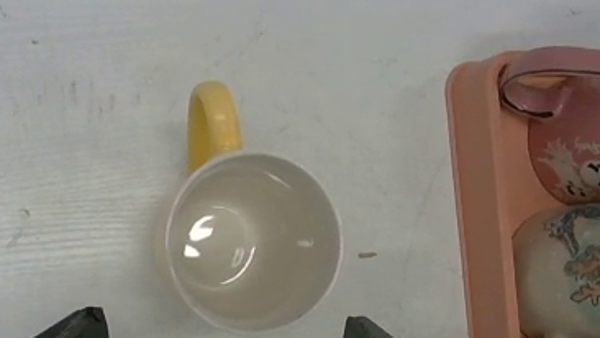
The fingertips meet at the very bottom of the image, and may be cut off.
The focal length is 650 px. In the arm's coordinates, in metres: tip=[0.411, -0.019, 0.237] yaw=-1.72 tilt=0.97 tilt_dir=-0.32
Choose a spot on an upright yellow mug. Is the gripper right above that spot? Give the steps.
Upright yellow mug: pixel (250, 242)
Going straight down, the gripper lands at: (143, 310)
Offset right in the image ≈ 0.062 m
Offset up in the image ≈ 0.041 m
Image right, in the arm's axes = (cos(yaw), sin(yaw)) = (cos(-1.72), sin(-1.72)) = (-0.149, -0.989)
Image up, in the arm's axes = (-sin(yaw), cos(yaw)) = (0.989, -0.149)
Move = offset right · image right + offset up · image up = 0.062 · (-0.149, -0.989) + 0.041 · (0.989, -0.149) = (0.031, -0.067) m
Goal = tip + move = (0.411, -0.019) + (0.031, -0.067) = (0.442, -0.086) m
Length of the move = √(0.031² + (-0.067)²) = 0.074 m
Lined up (within 0.02 m)? 0.074 ≥ 0.02, so no
